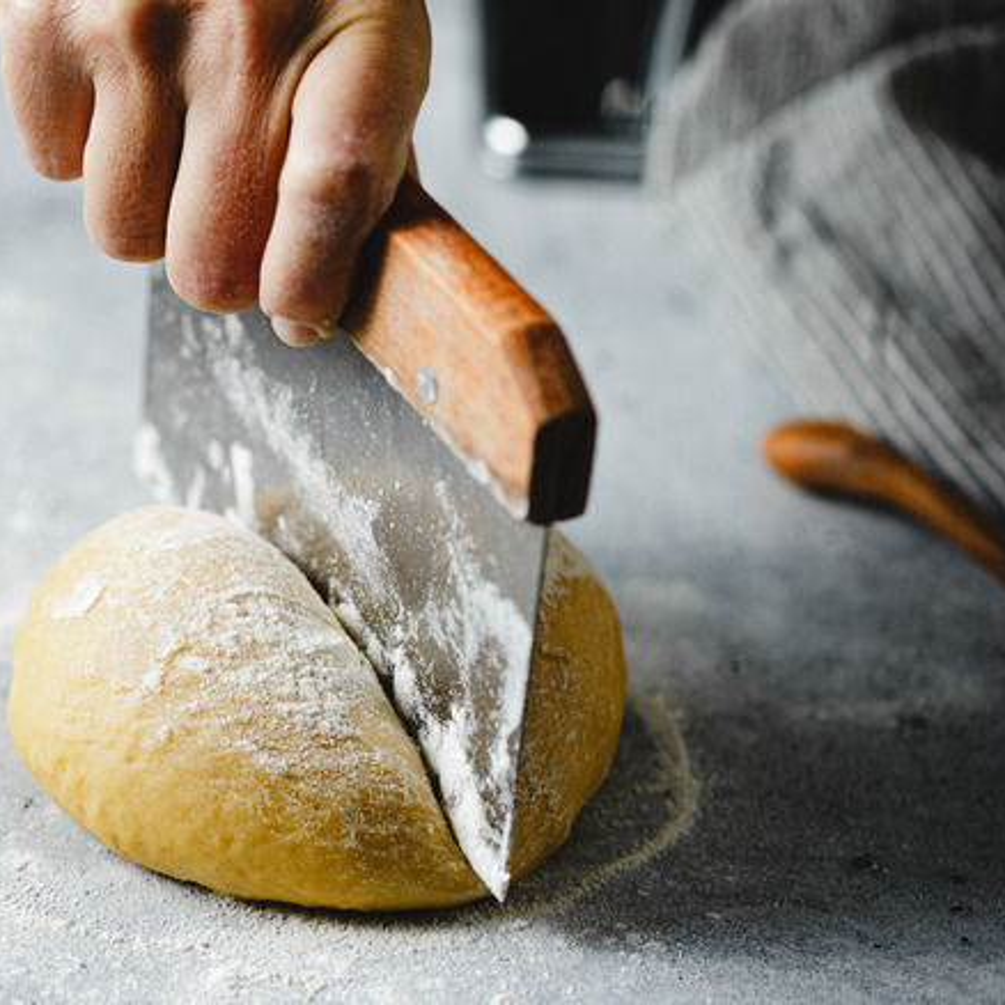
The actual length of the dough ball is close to 10.5cm.
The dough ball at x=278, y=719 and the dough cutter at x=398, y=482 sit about 4.6cm from each other.
